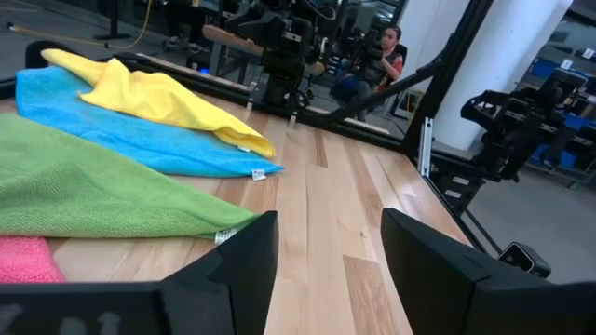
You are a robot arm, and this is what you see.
If you guide a person facing the camera toward the blue towel at (179, 150) by clock directions, with 12 straight ahead, is it closer to 9 o'clock or 3 o'clock?
=> 3 o'clock.
In an unaltered print of this photo, which half, right or left, should you tell a friend to check for the part of the blue towel at (179, 150)?
=> Left.
